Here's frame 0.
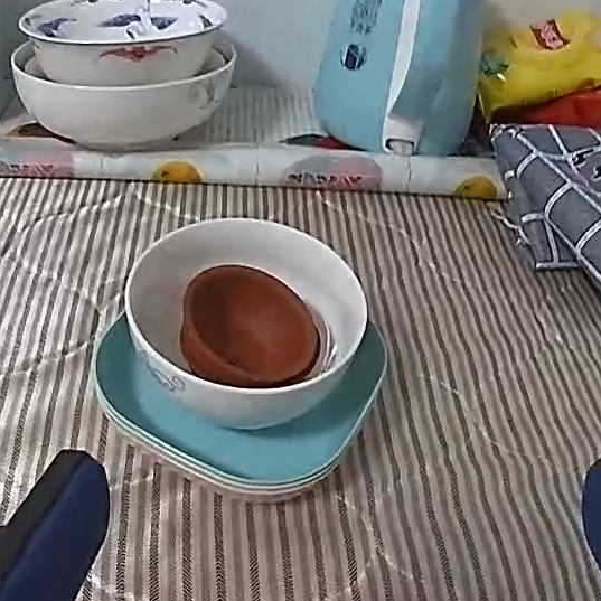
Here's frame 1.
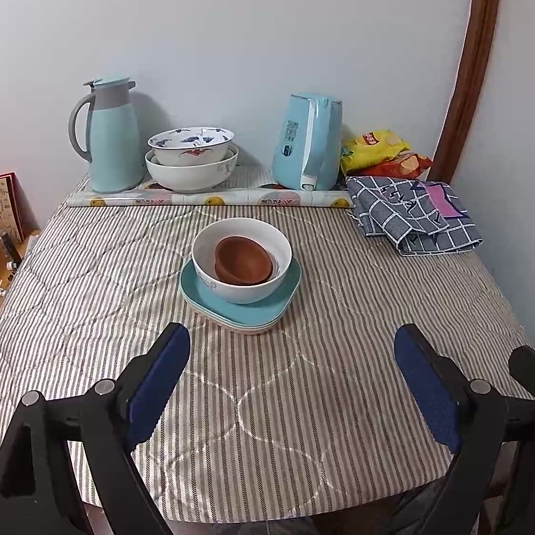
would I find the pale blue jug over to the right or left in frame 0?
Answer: Right
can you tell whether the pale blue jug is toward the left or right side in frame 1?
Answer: Left
